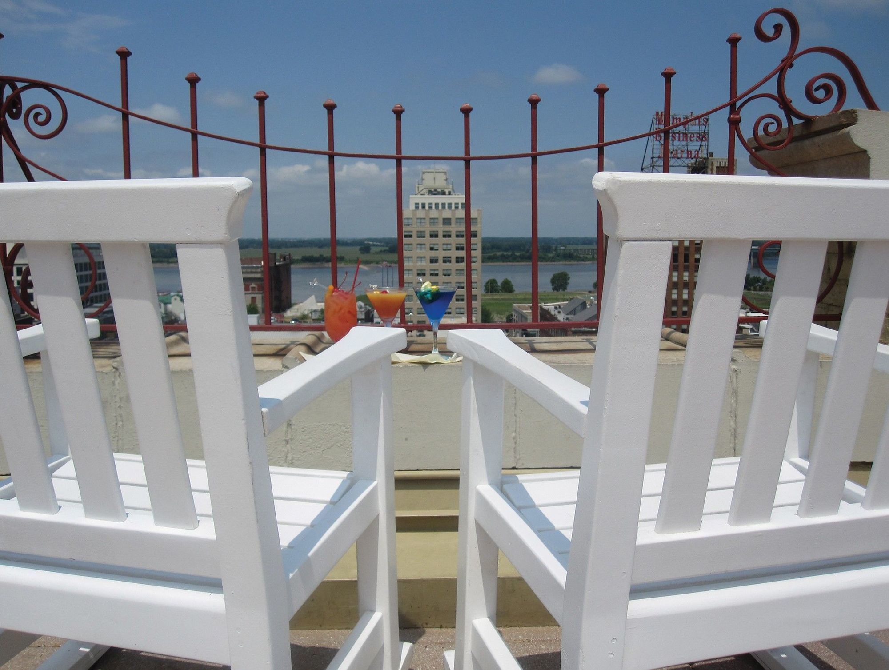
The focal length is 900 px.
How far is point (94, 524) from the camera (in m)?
1.331
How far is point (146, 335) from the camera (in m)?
1.236
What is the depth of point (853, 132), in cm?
221.9
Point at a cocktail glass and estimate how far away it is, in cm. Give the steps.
Position in the image: (434, 306)
Edge pixels: (430, 282), (436, 353)
Size in the image = √((436 - 430)² + (353 - 282)²) = 71 px
True size ≈ 17.0 cm
Distance from the camera = focal length · true size / size in the image = 900 · 17.0 / 71 = 215.5 cm
